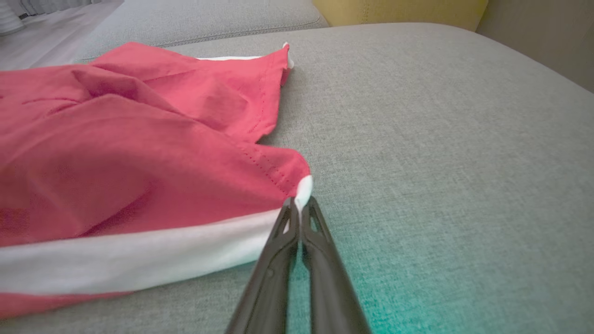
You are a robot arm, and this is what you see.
The depth of the point at x=404, y=219 is 11.4 cm.
Between the point at x=134, y=292 and the point at x=496, y=37, the object deeper in the scene is the point at x=496, y=37.
The vector from the point at x=423, y=186 to the point at x=134, y=292 has a length of 15.2 cm.
From the viewpoint of this photo, the point at x=551, y=144 is 14.6 cm away.
The point at x=391, y=114 appears at a camera distance of 16.5 cm.
The distance between the lens and the point at x=423, y=186 is 12.6 cm.
Looking through the camera, the point at x=61, y=262 is about 9.8 cm away.
From the point at x=391, y=114 to the point at x=404, y=219 it is 8.6 cm.
